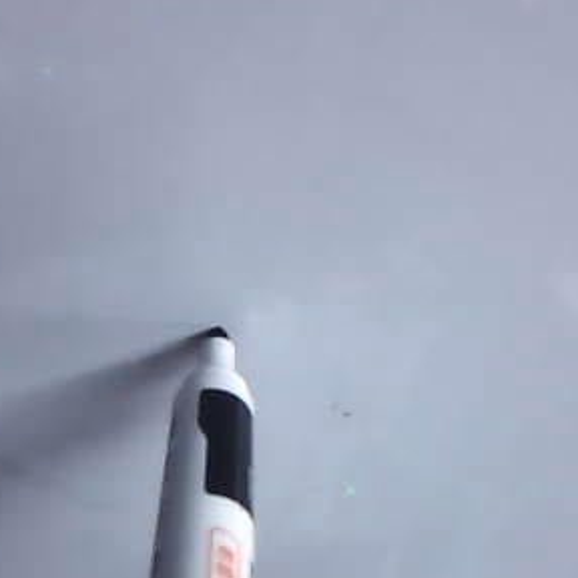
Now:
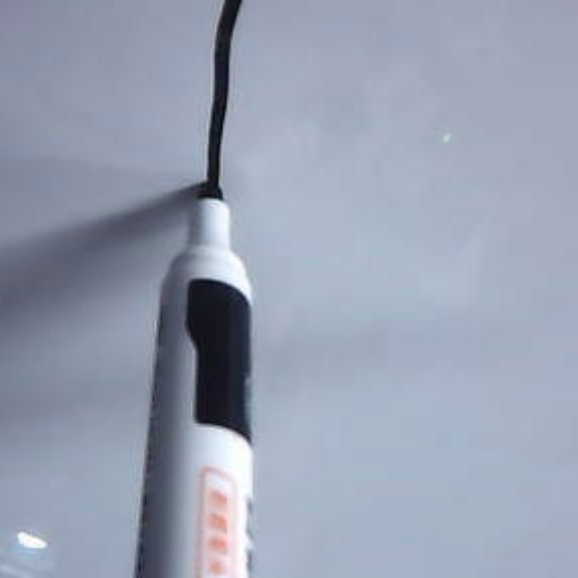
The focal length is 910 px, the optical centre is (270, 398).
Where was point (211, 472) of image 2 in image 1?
moved
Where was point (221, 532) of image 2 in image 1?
moved
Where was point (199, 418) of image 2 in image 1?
moved
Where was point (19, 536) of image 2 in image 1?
out of view
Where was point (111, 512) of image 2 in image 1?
out of view
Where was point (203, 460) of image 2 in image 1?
moved
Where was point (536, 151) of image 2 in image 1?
out of view
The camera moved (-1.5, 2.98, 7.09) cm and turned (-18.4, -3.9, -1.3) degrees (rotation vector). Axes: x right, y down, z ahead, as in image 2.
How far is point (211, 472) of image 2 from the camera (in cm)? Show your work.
In image 1: it moved, so can't triangulate
Depth by eye ≈ 11.0 cm
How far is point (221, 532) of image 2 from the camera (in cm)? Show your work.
In image 1: it moved, so can't triangulate
Depth by eye ≈ 10.6 cm
